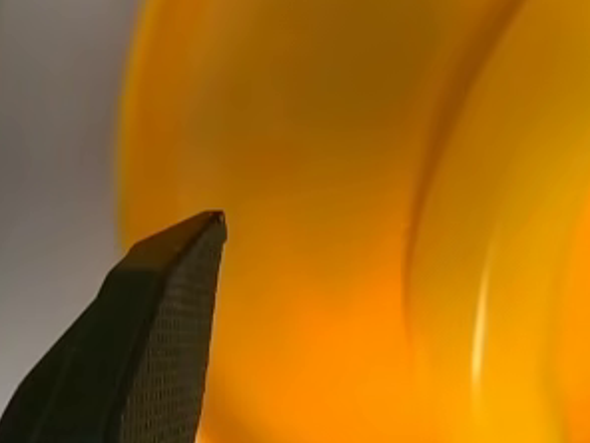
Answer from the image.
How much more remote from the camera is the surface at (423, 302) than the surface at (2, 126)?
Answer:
3.8 centimeters.
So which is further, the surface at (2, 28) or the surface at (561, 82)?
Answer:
The surface at (561, 82).
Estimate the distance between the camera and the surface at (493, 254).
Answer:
18.5 centimeters.
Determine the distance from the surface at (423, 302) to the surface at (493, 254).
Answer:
2.0 centimeters.
